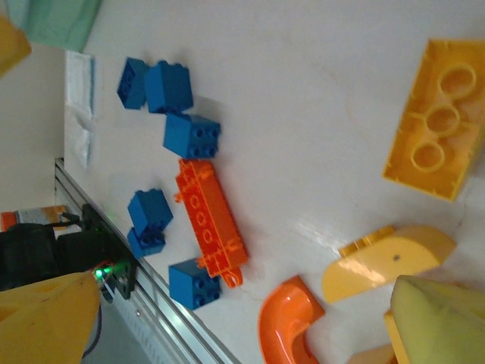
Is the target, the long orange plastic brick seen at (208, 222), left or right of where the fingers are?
Left
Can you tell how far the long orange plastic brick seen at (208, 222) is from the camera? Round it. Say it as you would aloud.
Twenty-five centimetres
